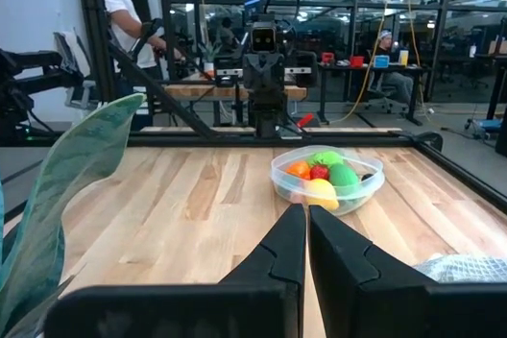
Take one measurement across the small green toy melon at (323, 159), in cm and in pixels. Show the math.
Actual span: about 6.2 cm
Edge pixels: (307, 159), (343, 159)
Span in the image = 343 - 307 = 36 px
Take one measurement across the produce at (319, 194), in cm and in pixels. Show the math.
Actual span: about 3.9 cm
Edge pixels: (307, 196), (335, 193)
Span in the image = sqrt((335 - 307)^2 + (196 - 193)^2) = 28 px
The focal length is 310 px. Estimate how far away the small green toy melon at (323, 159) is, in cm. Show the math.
Distance = focal length * actual span / span in the image = 310 * 6.2 / 36 = 53.4 cm
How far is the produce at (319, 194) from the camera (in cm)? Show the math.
Distance = focal length * actual span / span in the image = 310 * 3.9 / 28 = 43.2 cm
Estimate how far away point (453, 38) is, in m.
4.29
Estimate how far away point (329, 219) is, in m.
0.09
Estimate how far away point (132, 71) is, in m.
0.68
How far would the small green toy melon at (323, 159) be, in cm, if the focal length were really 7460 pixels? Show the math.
Distance = focal length * actual span / span in the image = 7460 * 6.2 / 36 = 1284.8 cm
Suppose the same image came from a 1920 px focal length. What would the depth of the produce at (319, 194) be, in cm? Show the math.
Distance = focal length * actual span / span in the image = 1920 * 3.9 / 28 = 267.4 cm
